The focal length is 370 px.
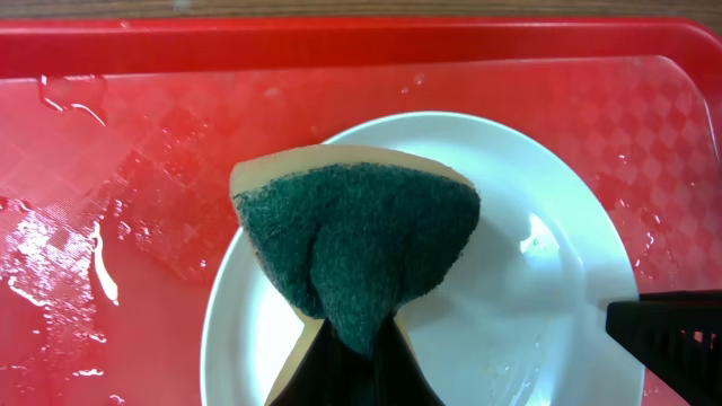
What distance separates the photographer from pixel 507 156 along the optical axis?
0.554ft

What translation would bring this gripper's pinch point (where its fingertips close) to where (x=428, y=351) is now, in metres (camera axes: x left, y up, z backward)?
(-0.030, -0.030, -0.063)

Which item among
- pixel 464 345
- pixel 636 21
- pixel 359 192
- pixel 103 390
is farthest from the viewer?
pixel 636 21

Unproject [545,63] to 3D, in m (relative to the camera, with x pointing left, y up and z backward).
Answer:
(-0.097, 0.074, -0.193)

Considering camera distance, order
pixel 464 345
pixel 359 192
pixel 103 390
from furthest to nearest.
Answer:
pixel 464 345 → pixel 103 390 → pixel 359 192

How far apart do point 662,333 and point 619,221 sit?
0.216 ft

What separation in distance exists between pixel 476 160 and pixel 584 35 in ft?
0.307

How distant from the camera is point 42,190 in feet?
0.441

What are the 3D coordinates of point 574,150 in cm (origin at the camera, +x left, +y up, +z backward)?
(-11.2, 2.8, -19.1)

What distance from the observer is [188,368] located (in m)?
0.140

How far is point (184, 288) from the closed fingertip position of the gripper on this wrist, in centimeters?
8.3

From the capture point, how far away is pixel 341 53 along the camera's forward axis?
0.532 feet

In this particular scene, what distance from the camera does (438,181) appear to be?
3.29 inches

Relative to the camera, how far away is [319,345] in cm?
7.5

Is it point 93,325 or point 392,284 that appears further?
point 93,325

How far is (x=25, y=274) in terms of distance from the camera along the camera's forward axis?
0.429ft

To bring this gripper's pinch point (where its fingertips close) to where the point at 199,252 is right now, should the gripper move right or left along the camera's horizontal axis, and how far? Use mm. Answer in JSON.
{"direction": "left", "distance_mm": 64}

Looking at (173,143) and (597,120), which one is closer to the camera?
(173,143)

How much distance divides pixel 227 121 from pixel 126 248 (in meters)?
0.063

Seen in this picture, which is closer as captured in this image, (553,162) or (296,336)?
(296,336)

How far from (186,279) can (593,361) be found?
18.5 cm

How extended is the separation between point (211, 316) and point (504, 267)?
0.419ft

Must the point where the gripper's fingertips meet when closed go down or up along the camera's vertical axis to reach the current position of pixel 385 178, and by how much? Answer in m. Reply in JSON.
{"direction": "up", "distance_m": 0.039}

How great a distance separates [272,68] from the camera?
0.159 m

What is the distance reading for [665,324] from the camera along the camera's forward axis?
14.1 cm

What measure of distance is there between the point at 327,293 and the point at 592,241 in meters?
0.150

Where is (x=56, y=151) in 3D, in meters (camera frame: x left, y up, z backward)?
(0.115, 0.020, -0.137)
